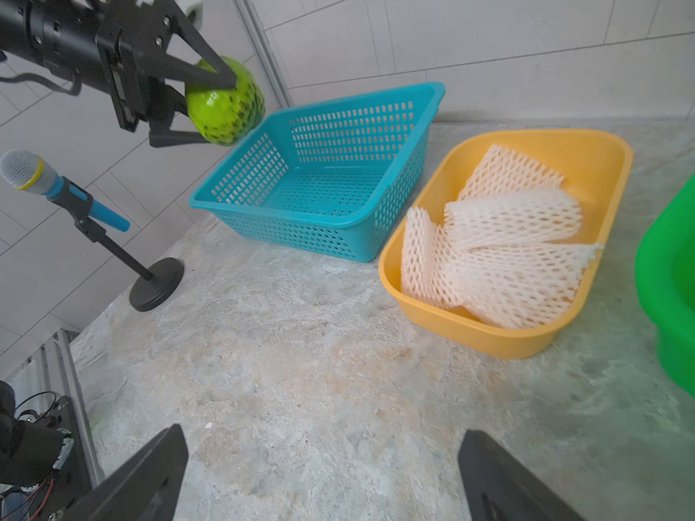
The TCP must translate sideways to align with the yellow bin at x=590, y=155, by 27.4 centimetres to the right.
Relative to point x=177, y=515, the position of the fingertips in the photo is higher.
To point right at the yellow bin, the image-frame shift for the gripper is up.
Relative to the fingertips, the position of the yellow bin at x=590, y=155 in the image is higher.
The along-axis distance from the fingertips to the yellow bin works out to 25.9 centimetres.
